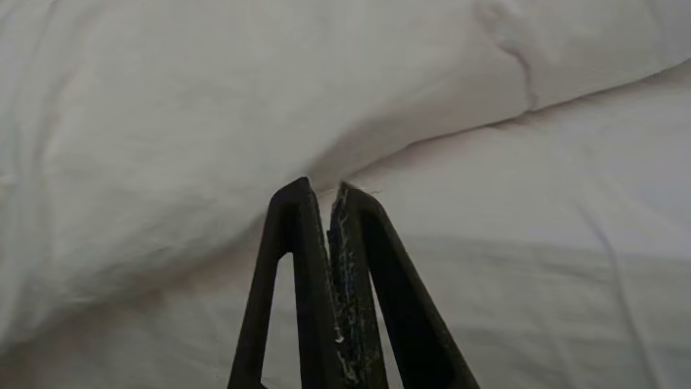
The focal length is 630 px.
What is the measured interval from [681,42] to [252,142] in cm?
38.4

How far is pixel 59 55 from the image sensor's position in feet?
1.35

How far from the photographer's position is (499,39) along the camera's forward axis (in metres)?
0.46

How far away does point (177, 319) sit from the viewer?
17.07 inches

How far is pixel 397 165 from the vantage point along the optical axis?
1.478 feet

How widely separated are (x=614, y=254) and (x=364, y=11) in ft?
0.76

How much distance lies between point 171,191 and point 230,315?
4.12 inches

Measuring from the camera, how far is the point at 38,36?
0.42 m

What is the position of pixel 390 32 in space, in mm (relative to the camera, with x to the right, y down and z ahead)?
(28, -107, 430)

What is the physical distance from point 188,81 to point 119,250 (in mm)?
119

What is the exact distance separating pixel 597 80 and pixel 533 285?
0.20m

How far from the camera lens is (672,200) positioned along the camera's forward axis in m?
0.46

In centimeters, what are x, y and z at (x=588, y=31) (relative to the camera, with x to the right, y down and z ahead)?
(18.1, -12.2, 50.0)

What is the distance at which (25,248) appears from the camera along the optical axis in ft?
1.23

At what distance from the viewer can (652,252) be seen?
420 millimetres

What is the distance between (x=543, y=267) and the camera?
0.42 metres

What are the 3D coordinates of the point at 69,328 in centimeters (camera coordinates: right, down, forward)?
(-20.4, 9.8, 43.7)

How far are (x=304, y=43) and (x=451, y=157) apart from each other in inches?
5.25
